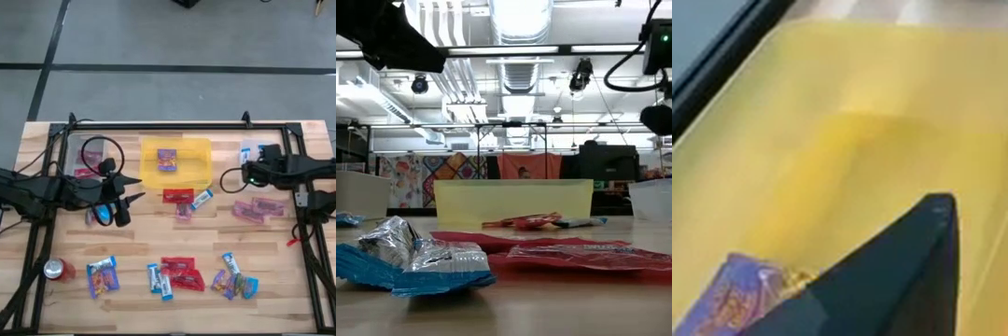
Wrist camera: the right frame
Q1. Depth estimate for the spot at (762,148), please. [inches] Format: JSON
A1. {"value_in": 18.1}

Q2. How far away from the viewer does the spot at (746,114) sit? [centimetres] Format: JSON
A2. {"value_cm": 44.3}

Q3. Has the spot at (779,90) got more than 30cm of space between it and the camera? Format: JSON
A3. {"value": true}

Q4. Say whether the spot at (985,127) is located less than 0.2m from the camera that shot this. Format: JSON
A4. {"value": false}

